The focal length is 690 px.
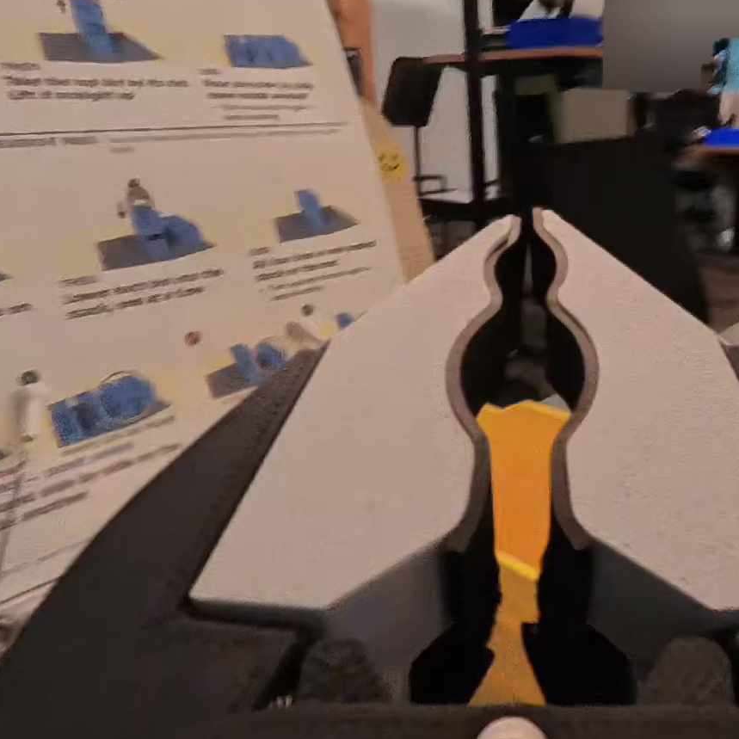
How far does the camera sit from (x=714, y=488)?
0.232 feet

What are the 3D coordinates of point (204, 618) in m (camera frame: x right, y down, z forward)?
(-0.014, 0.022, 0.073)

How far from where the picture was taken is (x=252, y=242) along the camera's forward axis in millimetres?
393

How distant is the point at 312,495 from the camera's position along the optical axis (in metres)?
0.081

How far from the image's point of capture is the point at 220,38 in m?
0.395

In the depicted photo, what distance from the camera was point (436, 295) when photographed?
0.349 feet

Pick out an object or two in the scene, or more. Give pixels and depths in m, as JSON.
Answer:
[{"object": "printed instruction sheet", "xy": [3, 134], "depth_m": 0.339}]

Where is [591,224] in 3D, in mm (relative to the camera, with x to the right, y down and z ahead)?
(360, -235, 1043)

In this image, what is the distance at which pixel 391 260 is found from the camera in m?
0.441

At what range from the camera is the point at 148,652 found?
0.071 m

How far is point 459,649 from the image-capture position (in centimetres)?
41.6

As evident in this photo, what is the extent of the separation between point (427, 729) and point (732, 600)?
30 millimetres
